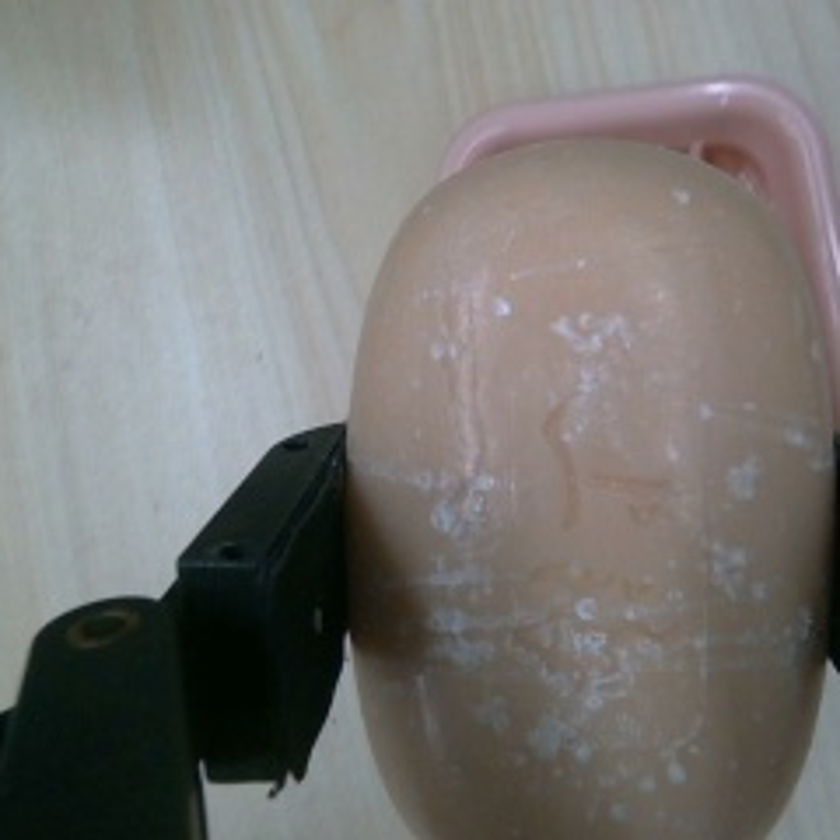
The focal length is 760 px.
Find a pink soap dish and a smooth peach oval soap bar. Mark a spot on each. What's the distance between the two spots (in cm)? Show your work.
Pink soap dish: pixel (733, 120), depth: about 16.3 cm
Smooth peach oval soap bar: pixel (589, 505), depth: about 7.4 cm
Difference in the image plane: about 8.4 cm
Depth difference = 16.3 - 7.4 = 8.9 cm
Straight-line distance = sqrt(difference in the image plane^2 + depth difference^2) = sqrt(8.4^2 + 8.9^2) = 12.2 cm
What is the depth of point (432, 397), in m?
0.078
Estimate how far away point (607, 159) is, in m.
0.084
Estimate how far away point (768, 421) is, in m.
0.078
